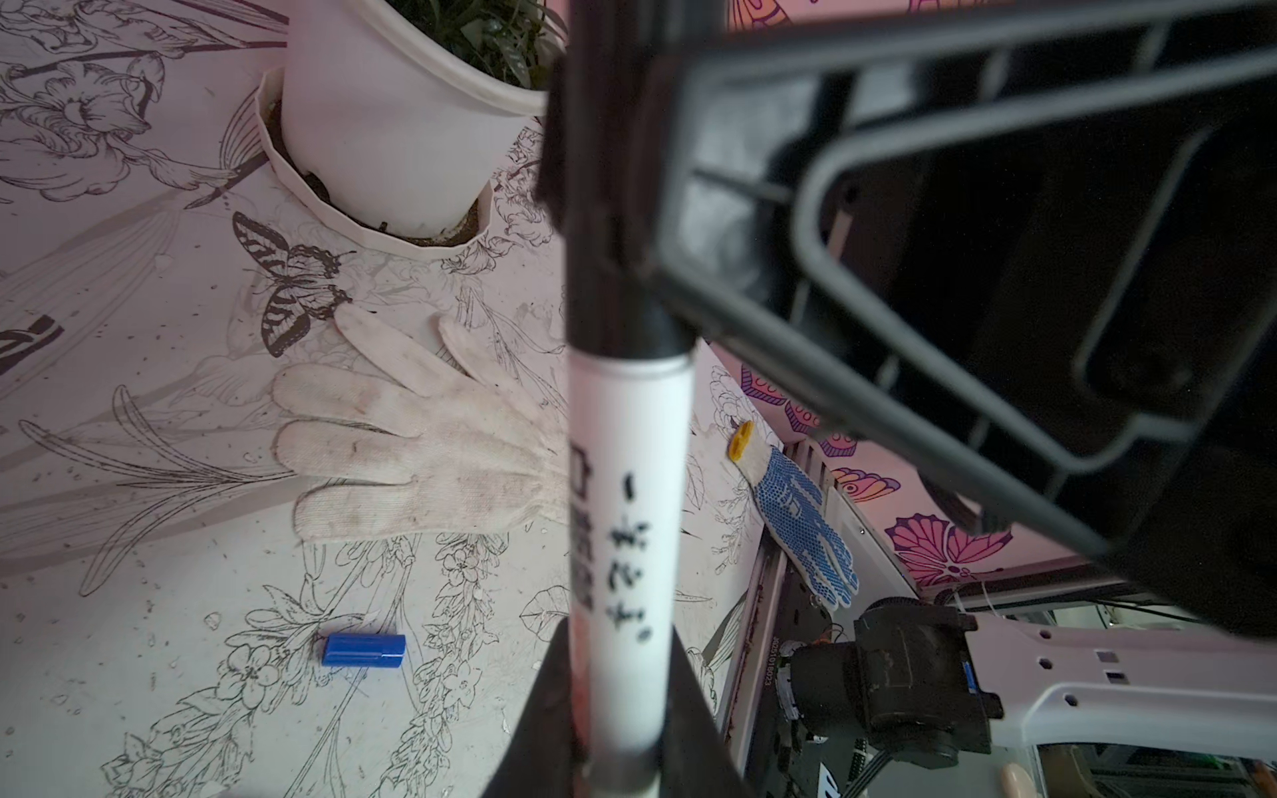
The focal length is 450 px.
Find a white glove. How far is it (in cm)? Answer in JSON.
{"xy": [463, 463], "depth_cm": 28.8}
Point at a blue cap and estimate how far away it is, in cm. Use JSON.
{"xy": [352, 650], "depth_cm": 20.9}
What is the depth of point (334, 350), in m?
0.27
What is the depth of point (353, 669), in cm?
21.5
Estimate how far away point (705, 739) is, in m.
0.06
